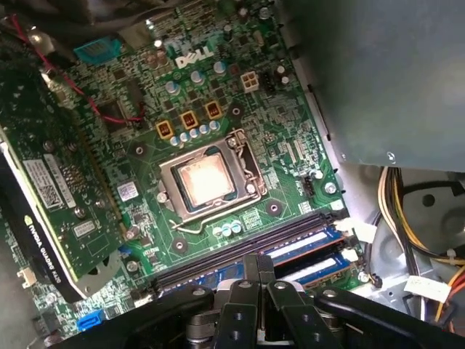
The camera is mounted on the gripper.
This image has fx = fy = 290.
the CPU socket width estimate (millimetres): 51
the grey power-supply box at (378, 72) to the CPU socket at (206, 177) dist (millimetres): 123
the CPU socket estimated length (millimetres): 73
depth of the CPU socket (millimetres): 204
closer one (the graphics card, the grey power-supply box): grey power-supply box
